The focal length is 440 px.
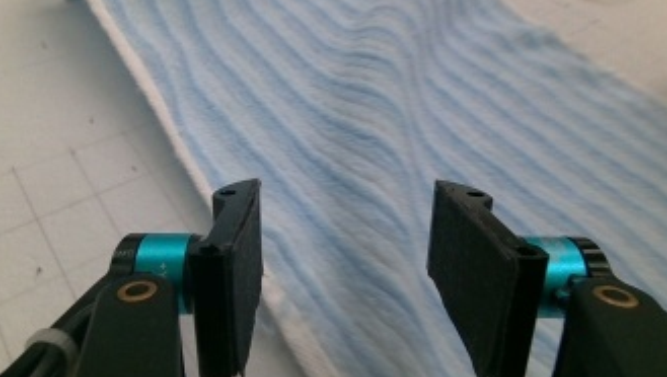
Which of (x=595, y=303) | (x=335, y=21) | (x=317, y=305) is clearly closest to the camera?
(x=595, y=303)

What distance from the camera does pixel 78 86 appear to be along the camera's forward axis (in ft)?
0.582

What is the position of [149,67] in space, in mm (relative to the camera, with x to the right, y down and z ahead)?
(-83, -55, 193)

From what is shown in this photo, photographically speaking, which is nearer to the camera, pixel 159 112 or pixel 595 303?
pixel 595 303

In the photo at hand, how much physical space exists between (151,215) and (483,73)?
0.192 meters

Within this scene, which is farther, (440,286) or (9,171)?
(9,171)

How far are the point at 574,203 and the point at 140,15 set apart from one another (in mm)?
221

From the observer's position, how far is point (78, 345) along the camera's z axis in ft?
0.204

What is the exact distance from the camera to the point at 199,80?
19.5 centimetres

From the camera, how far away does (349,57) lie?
0.231 metres

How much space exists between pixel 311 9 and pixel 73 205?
0.572ft

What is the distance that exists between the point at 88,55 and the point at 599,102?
265 mm

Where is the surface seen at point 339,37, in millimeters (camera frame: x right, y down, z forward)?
(3, -83, 241)

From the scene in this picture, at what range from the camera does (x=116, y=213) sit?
0.143 metres

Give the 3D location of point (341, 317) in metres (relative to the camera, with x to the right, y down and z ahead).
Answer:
(0.002, 0.040, 0.135)

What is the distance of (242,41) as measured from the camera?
0.221 metres

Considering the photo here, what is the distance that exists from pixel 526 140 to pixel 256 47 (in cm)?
13.9

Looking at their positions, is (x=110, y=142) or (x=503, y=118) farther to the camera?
(x=503, y=118)

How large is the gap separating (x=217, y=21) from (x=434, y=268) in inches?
7.25

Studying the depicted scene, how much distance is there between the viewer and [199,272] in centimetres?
7.1

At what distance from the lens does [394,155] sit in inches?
7.38

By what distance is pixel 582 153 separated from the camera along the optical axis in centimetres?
21.8

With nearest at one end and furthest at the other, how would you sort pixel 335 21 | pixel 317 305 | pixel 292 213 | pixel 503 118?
pixel 317 305 < pixel 292 213 < pixel 503 118 < pixel 335 21
